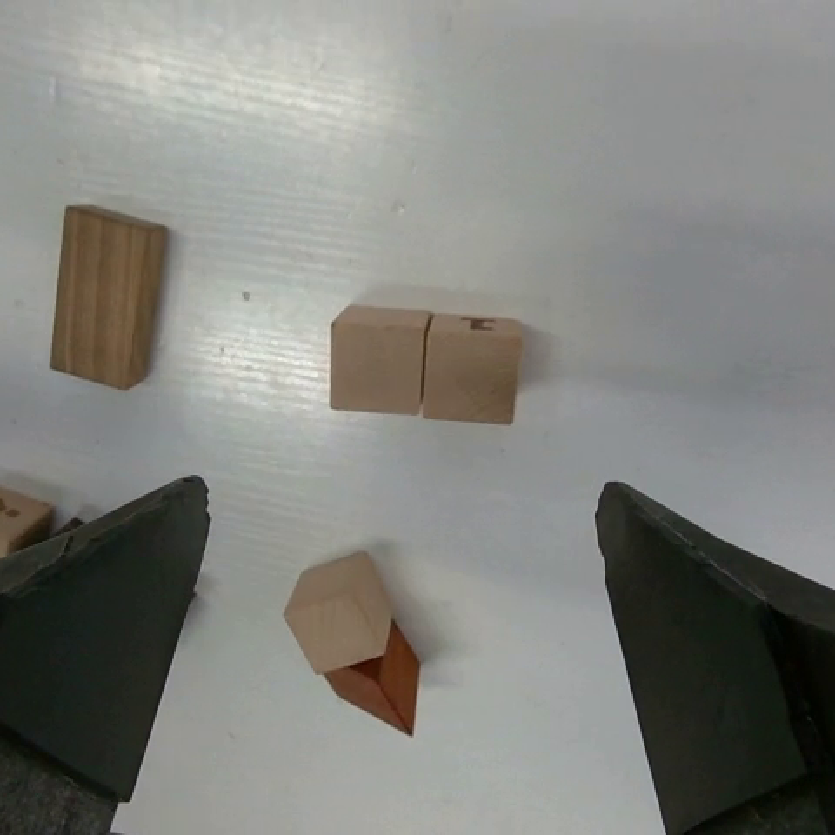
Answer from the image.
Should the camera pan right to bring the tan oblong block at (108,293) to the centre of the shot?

no

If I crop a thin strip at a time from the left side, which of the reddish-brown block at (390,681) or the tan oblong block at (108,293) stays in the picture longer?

the reddish-brown block

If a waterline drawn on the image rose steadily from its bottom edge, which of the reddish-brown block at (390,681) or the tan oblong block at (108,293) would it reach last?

the tan oblong block

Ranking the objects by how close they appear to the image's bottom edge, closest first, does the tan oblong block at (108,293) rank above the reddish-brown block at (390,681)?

no

